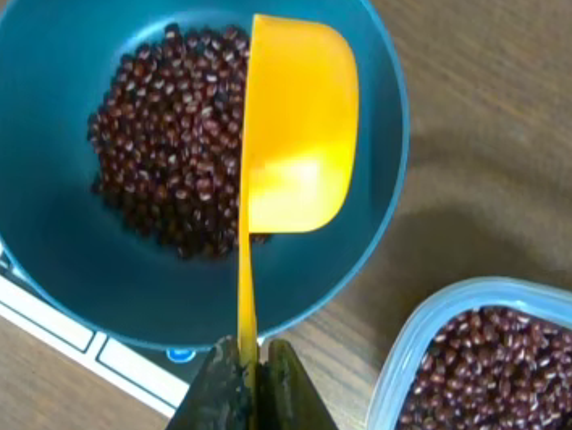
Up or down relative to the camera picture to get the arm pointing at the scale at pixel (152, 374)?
Down.
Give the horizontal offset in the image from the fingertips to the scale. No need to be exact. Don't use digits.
Left: six centimetres.
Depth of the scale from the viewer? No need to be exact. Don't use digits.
Twenty-nine centimetres.
